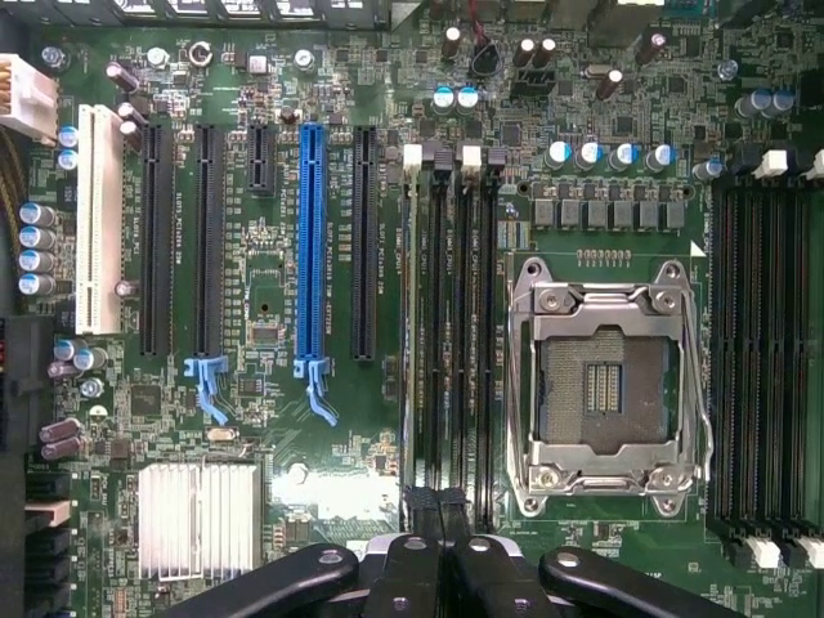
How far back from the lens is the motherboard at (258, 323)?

The camera is 0.204 m from the motherboard at (258, 323).

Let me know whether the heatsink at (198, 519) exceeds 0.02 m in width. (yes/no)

yes

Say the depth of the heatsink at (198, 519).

0.193 m from the camera.

